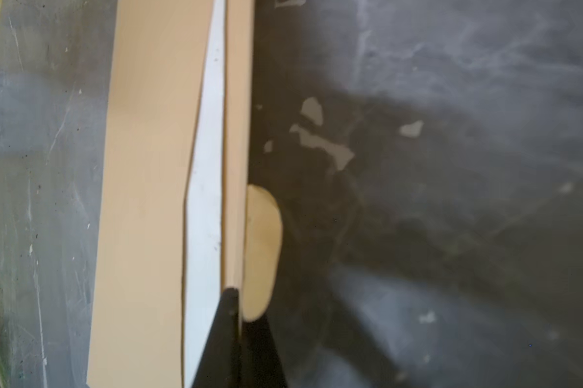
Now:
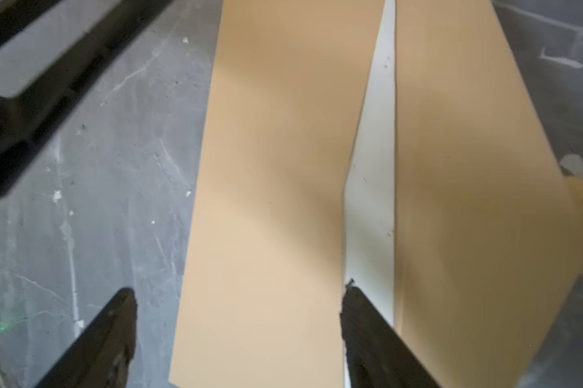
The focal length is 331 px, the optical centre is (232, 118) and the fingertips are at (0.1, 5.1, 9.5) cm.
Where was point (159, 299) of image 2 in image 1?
[80, 328]
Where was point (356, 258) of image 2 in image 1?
[194, 277]
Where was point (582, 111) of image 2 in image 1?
[311, 49]
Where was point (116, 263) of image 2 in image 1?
[58, 301]
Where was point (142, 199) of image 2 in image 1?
[67, 239]
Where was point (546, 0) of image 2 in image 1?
out of view
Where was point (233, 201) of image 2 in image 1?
[121, 231]
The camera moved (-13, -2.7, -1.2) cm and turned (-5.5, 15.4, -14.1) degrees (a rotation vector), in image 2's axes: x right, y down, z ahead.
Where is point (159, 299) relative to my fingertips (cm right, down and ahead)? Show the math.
Match in image 1: (80, 328)
Lens distortion: small
Corrected for the turn = (80, 328) rotated by (5.5, -15.4, 14.1) degrees = (-87, 263)
Shift in x = -87 − 159 = -246 px
Pixels from centre = -87 − 232 = -319 px
Depth = (focal length × move right − pixels from centre × move ahead) ÷ shift = (331 × (-13) − (-319) × (-1.2)) ÷ (-246) = (-4303 − 382.8) ÷ (-246) = -4685.8 ÷ (-246) = 19.0 cm
Right of the camera ≈ -4.2 cm
Down from the camera ≈ 9.7 cm
From the fingertips = (right, down, depth) − fingertips = (-4.2, 9.7, 19.0) − (0.1, 5.1, 9.5) = (-4.3, 4.6, 9.5) cm
Between the fingers? no
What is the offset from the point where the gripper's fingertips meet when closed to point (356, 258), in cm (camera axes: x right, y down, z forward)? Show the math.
Match in image 1: (194, 277)
Lens distortion: small
Corrected for the turn = (194, 277) rotated by (5.5, -15.4, 14.1) degrees = (66, 226)
Shift in x = 66 − 356 = -290 px
Pixels from centre = 66 − 232 = -166 px
Depth = (focal length × move right − pixels from centre × move ahead) ÷ shift = (331 × (-13) − (-166) × (-1.2)) ÷ (-290) = (-4303 − 199.2) ÷ (-290) = -4502.2 ÷ (-290) = 15.5 cm
Right of the camera ≈ 5.8 cm
Down from the camera ≈ 6.1 cm
From the fingertips = (right, down, depth) − fingertips = (5.8, 6.1, 15.5) − (0.1, 5.1, 9.5) = (5.7, 1.0, 6.0) cm
Between the fingers? no
